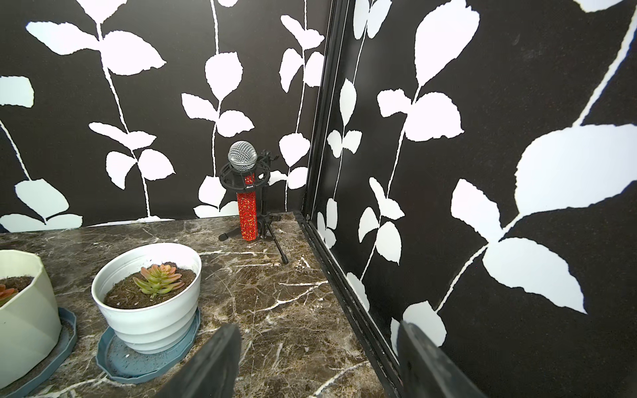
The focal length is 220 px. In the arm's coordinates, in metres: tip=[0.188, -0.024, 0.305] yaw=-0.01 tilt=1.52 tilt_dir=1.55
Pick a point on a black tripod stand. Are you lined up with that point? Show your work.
Black tripod stand: pixel (231, 177)
Where the gripper would land if lowered vertically: below the image
Offset right in the image ≈ -0.151 m
Offset up in the image ≈ 0.336 m
Image right, in the arm's axes = (cos(yaw), sin(yaw)) = (cos(-0.01), sin(-0.01)) = (1.000, -0.010)
Image up, in the arm's axes = (-sin(yaw), cos(yaw)) = (0.010, 1.000)
Move = offset right × image right + offset up × image up = -0.151 × (1.000, -0.010) + 0.336 × (0.010, 1.000) = (-0.148, 0.338) m
New position = tip + move = (0.188, -0.024) + (-0.148, 0.338) = (0.040, 0.314) m
Length of the move = √((-0.148)² + 0.338²) = 0.369 m
Lined up (within 0.02 m)? 0.369 ≥ 0.02, so no
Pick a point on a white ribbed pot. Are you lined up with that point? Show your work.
White ribbed pot: pixel (151, 328)
Where the gripper would land if lowered vertically: below the image
Offset right in the image ≈ -0.194 m
Offset up in the image ≈ 0.126 m
Image right, in the arm's axes = (cos(yaw), sin(yaw)) = (cos(-0.01), sin(-0.01)) = (1.000, -0.010)
Image up, in the arm's axes = (-sin(yaw), cos(yaw)) = (0.010, 1.000)
Move = offset right × image right + offset up × image up = -0.194 × (1.000, -0.010) + 0.126 × (0.010, 1.000) = (-0.193, 0.128) m
New position = tip + move = (0.188, -0.024) + (-0.193, 0.128) = (-0.005, 0.104) m
Length of the move = √((-0.193)² + 0.128²) = 0.232 m
Lined up (within 0.02 m)? 0.232 ≥ 0.02, so no
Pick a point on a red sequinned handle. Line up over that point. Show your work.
Red sequinned handle: pixel (246, 199)
Where the gripper would land if lowered vertically: below the image
Offset right in the image ≈ -0.129 m
Offset up in the image ≈ 0.358 m
Image right, in the arm's axes = (cos(yaw), sin(yaw)) = (cos(-0.01), sin(-0.01)) = (1.000, -0.010)
Image up, in the arm's axes = (-sin(yaw), cos(yaw)) = (0.010, 1.000)
Move = offset right × image right + offset up × image up = -0.129 × (1.000, -0.010) + 0.358 × (0.010, 1.000) = (-0.125, 0.359) m
New position = tip + move = (0.188, -0.024) + (-0.125, 0.359) = (0.063, 0.335) m
Length of the move = √((-0.125)² + 0.359²) = 0.380 m
Lined up before moving (within 0.02 m)? 0.380 ≥ 0.02, so no
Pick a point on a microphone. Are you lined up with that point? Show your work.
Microphone: pixel (242, 154)
Where the gripper would land if lowered vertically: below the image
Offset right in the image ≈ -0.128 m
Offset up in the image ≈ 0.334 m
Image right, in the arm's axes = (cos(yaw), sin(yaw)) = (cos(-0.01), sin(-0.01)) = (1.000, -0.010)
Image up, in the arm's axes = (-sin(yaw), cos(yaw)) = (0.010, 1.000)
Move = offset right × image right + offset up × image up = -0.128 × (1.000, -0.010) + 0.334 × (0.010, 1.000) = (-0.125, 0.335) m
New position = tip + move = (0.188, -0.024) + (-0.125, 0.335) = (0.063, 0.311) m
Length of the move = √((-0.125)² + 0.335²) = 0.358 m
Lined up (within 0.02 m)? 0.358 ≥ 0.02, so no
